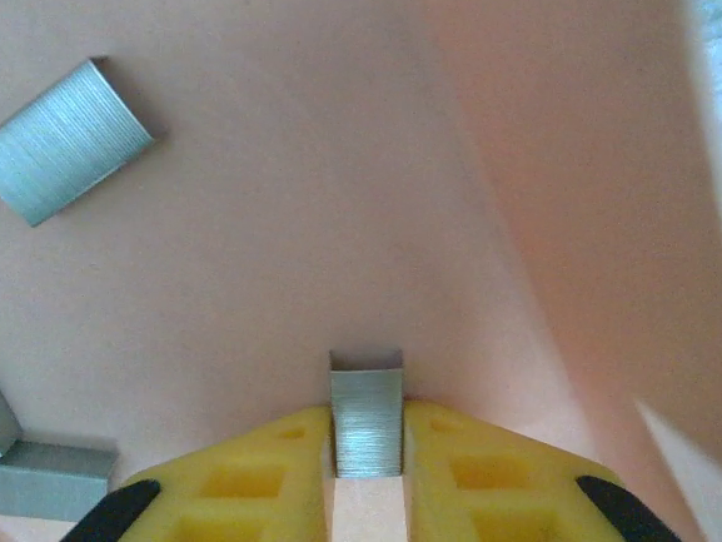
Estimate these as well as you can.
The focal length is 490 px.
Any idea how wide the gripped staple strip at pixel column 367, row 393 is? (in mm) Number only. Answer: 13
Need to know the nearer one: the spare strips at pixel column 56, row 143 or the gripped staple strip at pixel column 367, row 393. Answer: spare strips
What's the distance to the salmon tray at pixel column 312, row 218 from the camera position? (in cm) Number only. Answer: 7.4
